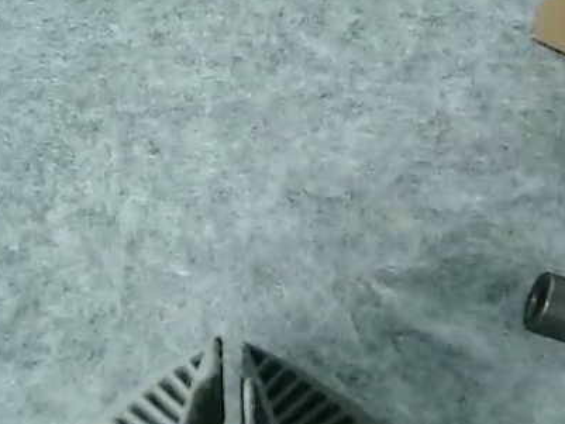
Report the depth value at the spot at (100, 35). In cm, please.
about 20.7 cm
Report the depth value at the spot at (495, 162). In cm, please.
about 19.6 cm
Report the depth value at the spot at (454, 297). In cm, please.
about 17.9 cm
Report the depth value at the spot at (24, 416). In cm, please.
about 16.3 cm
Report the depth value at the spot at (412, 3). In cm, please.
about 21.8 cm
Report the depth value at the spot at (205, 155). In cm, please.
about 19.2 cm
